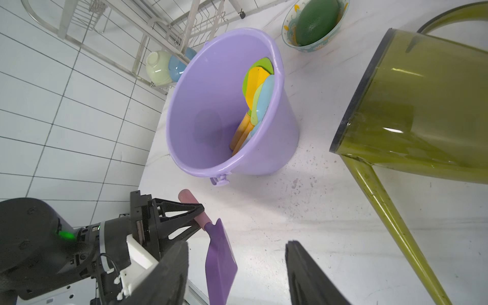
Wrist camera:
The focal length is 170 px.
Prompt: Looking at the gripper, is the lilac bucket near (211,169) off to its left or its right?
Response: left

Prompt: Given the gripper's current pointing direction, how far ahead of the fingertips is the lilac bucket near (211,169)?
Response: about 11.9 centimetres

